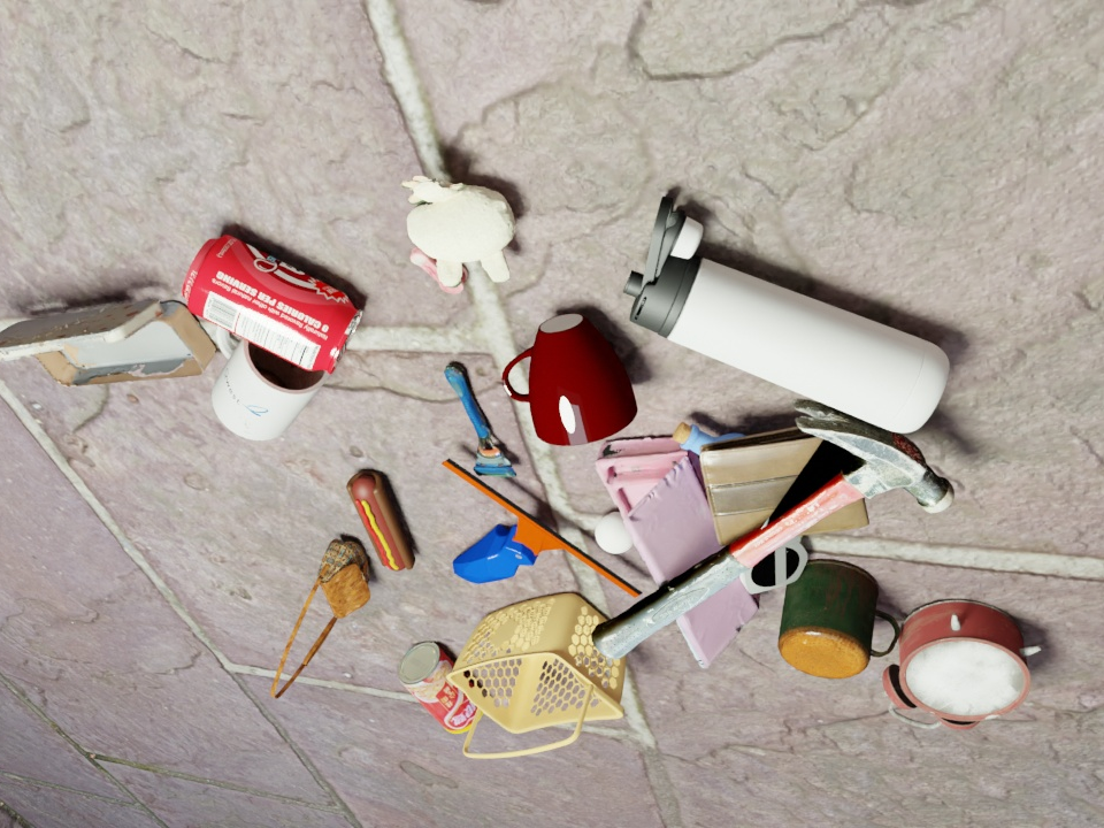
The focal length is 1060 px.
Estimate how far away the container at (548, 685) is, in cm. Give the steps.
Edge pixels: (448, 675), (625, 675)
Physical span parallel to the image plane ≈ 19.9 cm
Apparent span = 625 - 448 = 177 px
Depth = focal length × physical span / apparent span = 1060 × 19.9 / 177 = 119.2 cm
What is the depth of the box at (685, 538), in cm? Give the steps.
Edge pixels: (614, 439), (719, 654)
Physical span parallel to the image plane ≈ 22.0 cm
Apparent span = √((719 - 614)² + (654 - 439)²) = 239 px
Depth = focal length × physical span / apparent span = 1060 × 22.0 / 239 = 97.6 cm
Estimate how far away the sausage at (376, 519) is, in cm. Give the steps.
Edge pixels: (361, 469), (402, 570)
Physical span parallel to the image plane ≈ 11.9 cm
Apparent span = √((402 - 361)² + (570 - 469)²) = 109 px
Depth = focal length × physical span / apparent span = 1060 × 11.9 / 109 = 115.7 cm
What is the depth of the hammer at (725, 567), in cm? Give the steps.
Edge pixels: (591, 640), (944, 477)
Physical span parallel to the image plane ≈ 31.7 cm
Apparent span = √((944 - 591)² + (640 - 477)²) = 389 px
Depth = focal length × physical span / apparent span = 1060 × 31.7 / 389 = 86.4 cm
